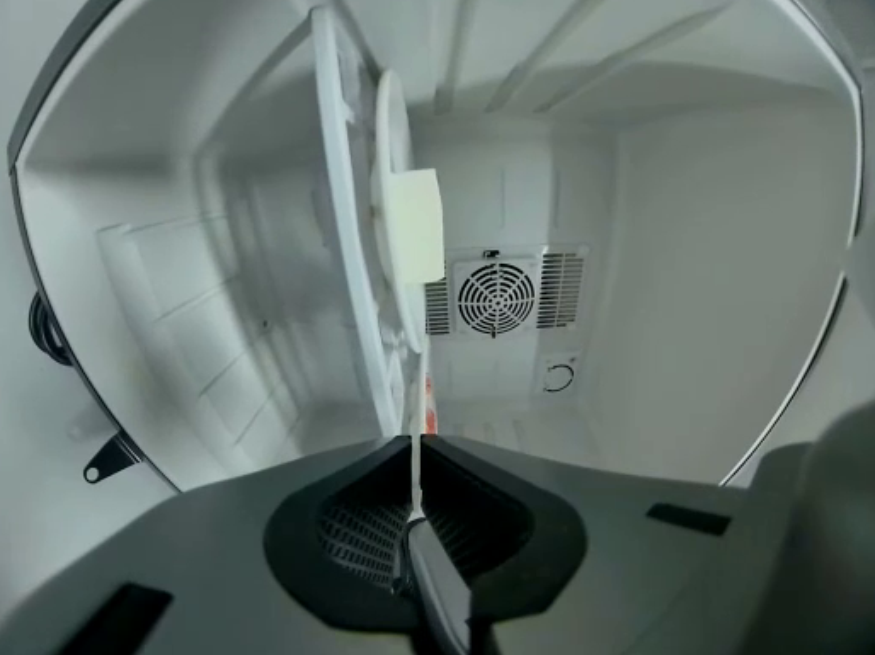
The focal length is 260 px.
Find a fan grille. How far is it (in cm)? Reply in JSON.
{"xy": [496, 295], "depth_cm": 25.6}
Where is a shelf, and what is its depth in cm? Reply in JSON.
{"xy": [341, 222], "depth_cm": 8.0}
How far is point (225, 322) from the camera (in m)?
0.203
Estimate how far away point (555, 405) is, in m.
0.321
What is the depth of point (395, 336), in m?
0.132
